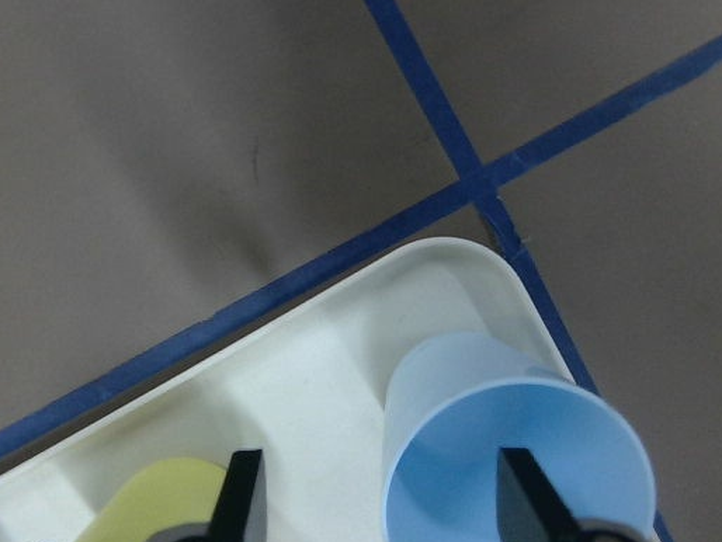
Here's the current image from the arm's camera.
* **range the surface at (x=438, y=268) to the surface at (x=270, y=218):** 7 centimeters
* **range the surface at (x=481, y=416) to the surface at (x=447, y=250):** 7 centimeters
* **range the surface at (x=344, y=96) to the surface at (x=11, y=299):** 15 centimeters
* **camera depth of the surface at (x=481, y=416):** 26 centimeters
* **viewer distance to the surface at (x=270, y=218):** 25 centimeters
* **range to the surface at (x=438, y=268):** 25 centimeters
